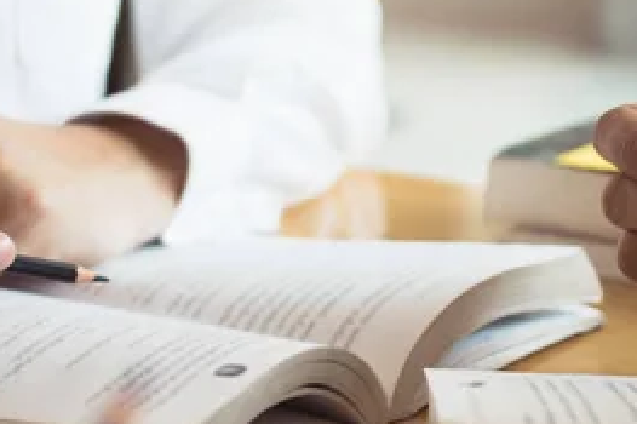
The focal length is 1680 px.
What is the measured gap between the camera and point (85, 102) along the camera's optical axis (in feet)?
4.20

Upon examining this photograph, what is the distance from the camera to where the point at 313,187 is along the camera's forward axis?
1.29 metres

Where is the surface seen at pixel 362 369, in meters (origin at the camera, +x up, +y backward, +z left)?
(-0.07, -0.79, -0.02)

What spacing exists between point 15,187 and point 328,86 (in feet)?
1.22

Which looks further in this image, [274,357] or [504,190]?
[504,190]

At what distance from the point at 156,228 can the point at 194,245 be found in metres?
0.03

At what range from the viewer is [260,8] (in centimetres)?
132

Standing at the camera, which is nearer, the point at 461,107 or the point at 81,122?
the point at 81,122

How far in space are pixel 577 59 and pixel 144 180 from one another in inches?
119

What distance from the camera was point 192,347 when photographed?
0.79 m

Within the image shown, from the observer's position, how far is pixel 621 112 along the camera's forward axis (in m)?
0.89

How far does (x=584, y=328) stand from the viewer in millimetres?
970

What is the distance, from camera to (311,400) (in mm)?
784

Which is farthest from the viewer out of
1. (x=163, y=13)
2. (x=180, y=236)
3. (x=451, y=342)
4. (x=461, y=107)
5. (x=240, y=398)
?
(x=461, y=107)

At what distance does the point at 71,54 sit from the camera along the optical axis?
4.08 ft

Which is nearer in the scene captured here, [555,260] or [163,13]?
[555,260]

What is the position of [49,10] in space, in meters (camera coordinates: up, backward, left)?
(0.14, -1.21, 0.19)

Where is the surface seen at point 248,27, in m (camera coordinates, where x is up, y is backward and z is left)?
(0.14, -1.30, 0.05)

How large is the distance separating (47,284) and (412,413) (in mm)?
269

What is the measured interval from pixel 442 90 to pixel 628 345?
2.51 m

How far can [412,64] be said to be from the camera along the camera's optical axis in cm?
371

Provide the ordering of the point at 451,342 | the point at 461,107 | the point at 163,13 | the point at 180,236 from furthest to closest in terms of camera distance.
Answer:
the point at 461,107
the point at 163,13
the point at 180,236
the point at 451,342

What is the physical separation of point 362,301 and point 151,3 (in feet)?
1.74
